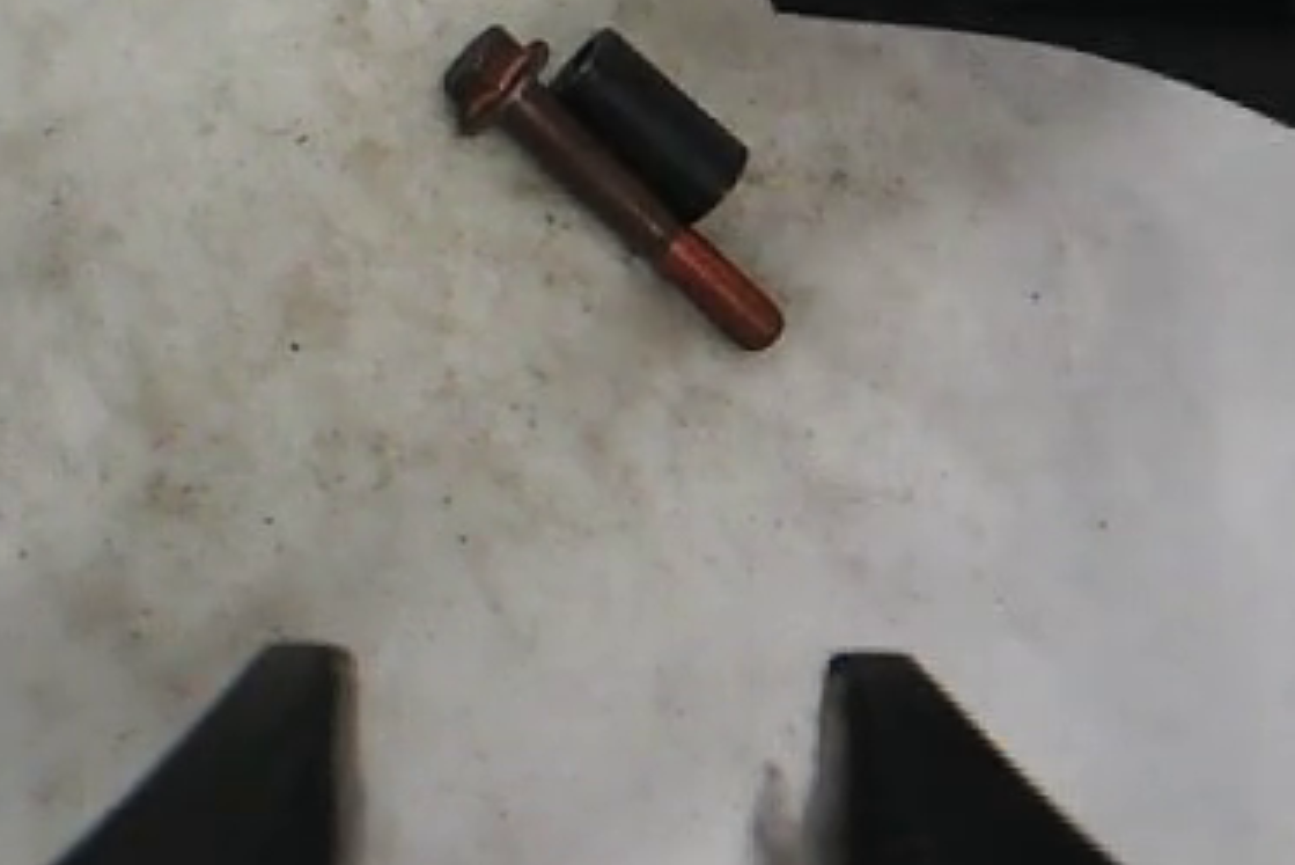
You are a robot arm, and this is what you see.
<question>Tell me how long the short black sleeve is, end to end. A rough figure will do.</question>
<answer>4 cm</answer>
<question>What's the range from the camera to the bolt?
A: 59 cm B: 29 cm</question>
<answer>B</answer>
